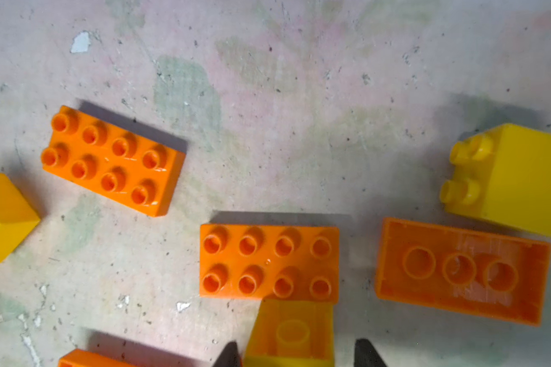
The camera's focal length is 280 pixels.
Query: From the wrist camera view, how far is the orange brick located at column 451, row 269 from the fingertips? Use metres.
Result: approx. 0.074m
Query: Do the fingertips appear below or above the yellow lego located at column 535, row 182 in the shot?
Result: below
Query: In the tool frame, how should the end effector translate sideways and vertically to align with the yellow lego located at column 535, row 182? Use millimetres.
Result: right by 85mm, up by 46mm
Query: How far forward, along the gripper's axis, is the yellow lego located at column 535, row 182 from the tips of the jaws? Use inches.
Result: approx. 1.1in
